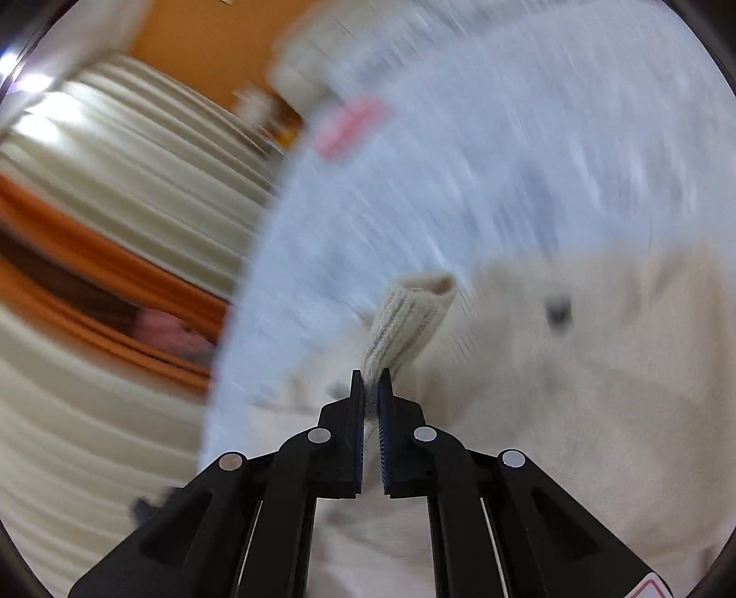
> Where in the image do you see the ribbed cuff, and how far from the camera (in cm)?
column 405, row 322, 13.0cm
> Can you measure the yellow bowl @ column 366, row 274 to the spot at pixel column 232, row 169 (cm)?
not in frame
